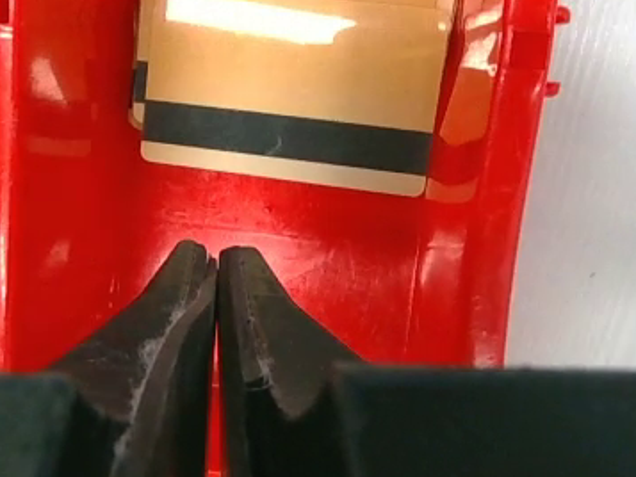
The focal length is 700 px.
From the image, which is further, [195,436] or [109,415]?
[195,436]

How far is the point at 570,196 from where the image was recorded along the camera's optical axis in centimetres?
22.7

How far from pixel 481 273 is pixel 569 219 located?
2.99 inches

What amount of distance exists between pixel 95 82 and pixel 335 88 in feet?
0.233

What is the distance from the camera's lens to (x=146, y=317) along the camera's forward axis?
95mm

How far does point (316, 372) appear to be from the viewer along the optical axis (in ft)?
0.257

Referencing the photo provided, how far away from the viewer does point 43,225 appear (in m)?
0.179

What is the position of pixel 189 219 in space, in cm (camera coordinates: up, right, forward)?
(0.6, -4.3, 23.2)

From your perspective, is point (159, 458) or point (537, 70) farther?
point (537, 70)

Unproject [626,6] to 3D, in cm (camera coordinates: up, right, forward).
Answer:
(6.9, 9.1, 21.2)

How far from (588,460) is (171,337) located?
0.062m

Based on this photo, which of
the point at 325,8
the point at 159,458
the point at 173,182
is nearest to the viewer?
the point at 159,458

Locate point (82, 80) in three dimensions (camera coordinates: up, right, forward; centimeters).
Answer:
(4.4, -6.5, 18.5)

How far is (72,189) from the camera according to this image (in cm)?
19.2

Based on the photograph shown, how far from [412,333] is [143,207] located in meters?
0.097

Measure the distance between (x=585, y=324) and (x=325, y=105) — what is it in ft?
0.355

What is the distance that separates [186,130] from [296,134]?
34 millimetres

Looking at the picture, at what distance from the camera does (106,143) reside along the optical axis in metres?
0.208

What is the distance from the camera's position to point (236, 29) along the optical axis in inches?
8.06

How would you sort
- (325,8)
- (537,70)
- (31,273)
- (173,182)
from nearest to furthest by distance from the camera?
1. (537,70)
2. (31,273)
3. (325,8)
4. (173,182)

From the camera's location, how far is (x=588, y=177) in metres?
0.225

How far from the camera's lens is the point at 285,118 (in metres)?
0.211

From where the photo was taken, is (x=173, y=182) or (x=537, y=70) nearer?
(x=537, y=70)
